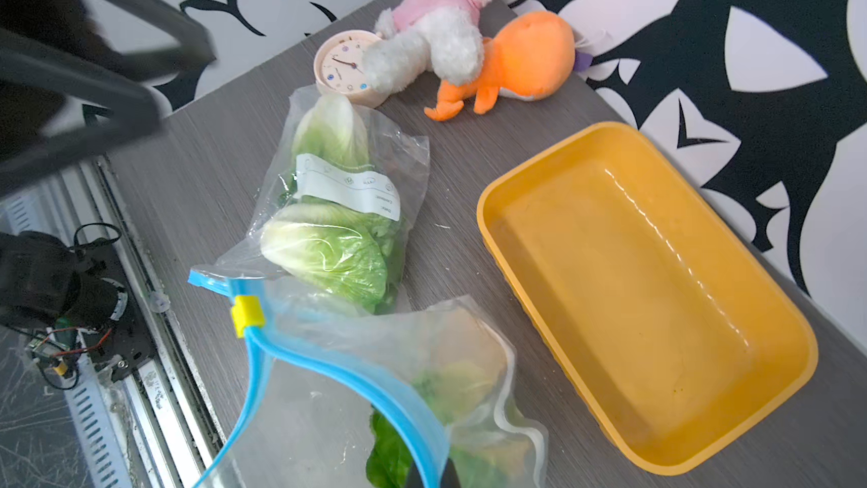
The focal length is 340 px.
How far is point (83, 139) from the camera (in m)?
0.128
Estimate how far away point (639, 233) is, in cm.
45.9
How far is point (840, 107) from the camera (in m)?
0.341
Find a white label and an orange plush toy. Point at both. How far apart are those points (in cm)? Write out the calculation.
White label: pixel (363, 191), depth ≈ 40.0 cm
Orange plush toy: pixel (528, 63), depth ≈ 46.1 cm
Offset across the image ≈ 27.5 cm
Depth offset = 46.1 − 40.0 = 6.1 cm
Distance = √(offset across the image² + depth offset²) = √(27.5² + 6.1²) = 28.2 cm
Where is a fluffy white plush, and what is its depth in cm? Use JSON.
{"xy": [440, 45], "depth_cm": 44.5}
